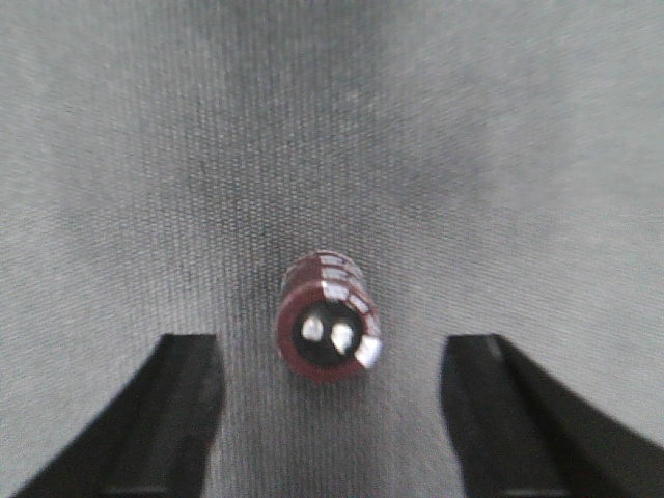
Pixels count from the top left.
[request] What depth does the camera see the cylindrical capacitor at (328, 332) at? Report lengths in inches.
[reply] 4.8 inches
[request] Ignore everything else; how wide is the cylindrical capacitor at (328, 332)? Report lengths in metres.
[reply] 0.025 metres
